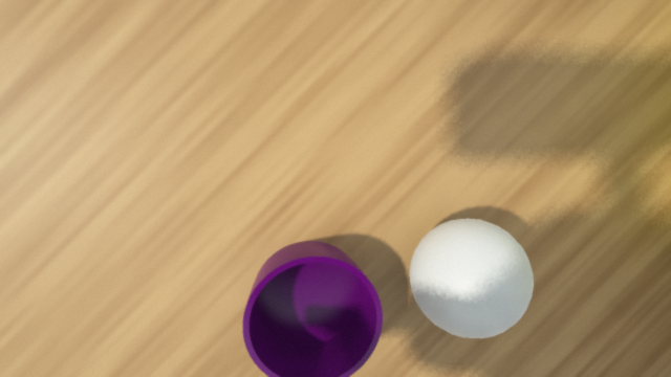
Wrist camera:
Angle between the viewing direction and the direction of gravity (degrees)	11
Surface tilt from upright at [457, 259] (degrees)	40
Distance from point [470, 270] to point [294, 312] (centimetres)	6
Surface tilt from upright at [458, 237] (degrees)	23
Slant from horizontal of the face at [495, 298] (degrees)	7
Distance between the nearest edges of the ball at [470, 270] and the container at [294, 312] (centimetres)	1
